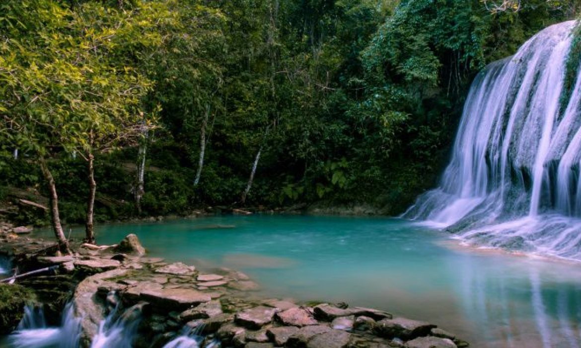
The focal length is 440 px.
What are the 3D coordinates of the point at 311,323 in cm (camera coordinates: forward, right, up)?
(446, 21, -151)

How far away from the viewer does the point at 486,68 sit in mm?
14930

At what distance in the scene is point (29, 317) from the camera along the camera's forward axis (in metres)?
6.28

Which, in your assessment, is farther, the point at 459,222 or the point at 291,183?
the point at 291,183

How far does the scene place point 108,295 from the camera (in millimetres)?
5820

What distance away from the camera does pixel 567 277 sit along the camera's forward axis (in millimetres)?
6676

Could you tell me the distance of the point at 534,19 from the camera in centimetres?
1616

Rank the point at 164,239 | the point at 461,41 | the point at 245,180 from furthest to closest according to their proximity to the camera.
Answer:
1. the point at 245,180
2. the point at 461,41
3. the point at 164,239

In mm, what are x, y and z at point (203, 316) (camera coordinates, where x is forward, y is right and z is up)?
(4832, -948, -1561)

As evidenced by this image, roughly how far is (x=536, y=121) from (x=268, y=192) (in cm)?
959

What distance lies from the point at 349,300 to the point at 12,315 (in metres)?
4.69

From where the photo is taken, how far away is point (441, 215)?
43.9 ft

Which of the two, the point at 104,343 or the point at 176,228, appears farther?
the point at 176,228

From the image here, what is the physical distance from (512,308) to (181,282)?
4.26m

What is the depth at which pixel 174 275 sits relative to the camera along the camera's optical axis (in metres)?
6.47

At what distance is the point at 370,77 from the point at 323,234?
25.0 feet

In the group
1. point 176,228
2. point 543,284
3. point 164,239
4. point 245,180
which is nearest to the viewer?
point 543,284

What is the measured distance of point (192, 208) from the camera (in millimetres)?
15852

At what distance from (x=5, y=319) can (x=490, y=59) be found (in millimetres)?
15675

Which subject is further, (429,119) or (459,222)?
(429,119)

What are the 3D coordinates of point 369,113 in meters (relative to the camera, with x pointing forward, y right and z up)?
(15.84, 2.84, 2.18)

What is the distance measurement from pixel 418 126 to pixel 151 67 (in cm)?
954

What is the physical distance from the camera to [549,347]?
4074mm
